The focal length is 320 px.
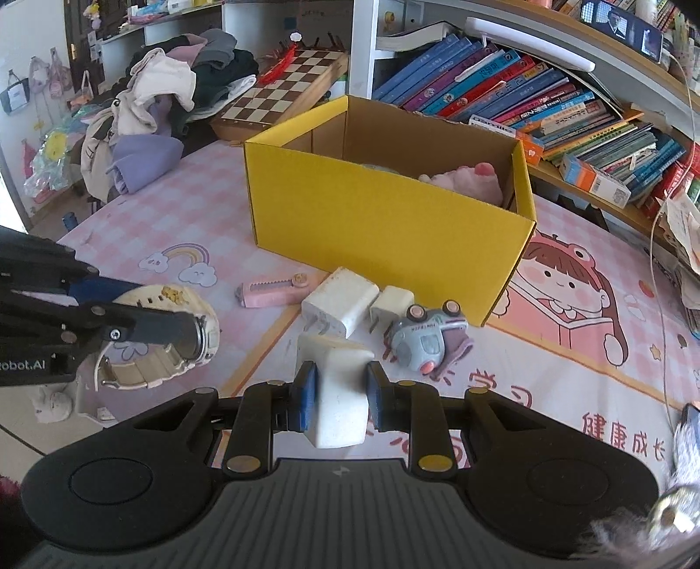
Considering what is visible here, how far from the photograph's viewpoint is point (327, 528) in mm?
40

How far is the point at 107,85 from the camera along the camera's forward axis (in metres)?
0.92

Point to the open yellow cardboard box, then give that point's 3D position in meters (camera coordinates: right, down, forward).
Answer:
(385,228), at (0.037, -0.049, 0.250)

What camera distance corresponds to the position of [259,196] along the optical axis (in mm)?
285

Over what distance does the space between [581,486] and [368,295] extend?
0.23 m

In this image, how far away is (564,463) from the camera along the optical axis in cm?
4.8

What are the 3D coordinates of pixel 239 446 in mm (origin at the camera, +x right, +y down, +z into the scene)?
(-21, 33, 63)

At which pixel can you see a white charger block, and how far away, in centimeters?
(337, 389), 13.0 centimeters

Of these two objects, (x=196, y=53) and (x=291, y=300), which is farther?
(x=196, y=53)

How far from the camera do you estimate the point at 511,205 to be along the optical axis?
280mm

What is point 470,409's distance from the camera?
0.08 metres

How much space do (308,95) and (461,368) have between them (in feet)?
1.70

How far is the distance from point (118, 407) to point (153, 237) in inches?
8.57

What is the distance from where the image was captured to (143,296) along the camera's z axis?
15.3 centimetres

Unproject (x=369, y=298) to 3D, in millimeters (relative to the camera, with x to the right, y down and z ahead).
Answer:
(25, 6, 265)

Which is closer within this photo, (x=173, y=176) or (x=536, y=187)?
(x=173, y=176)

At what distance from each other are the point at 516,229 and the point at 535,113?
0.45m

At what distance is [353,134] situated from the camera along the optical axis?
0.42 meters

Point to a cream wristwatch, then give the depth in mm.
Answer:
(212, 330), 181 mm

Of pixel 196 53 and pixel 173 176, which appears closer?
pixel 173 176
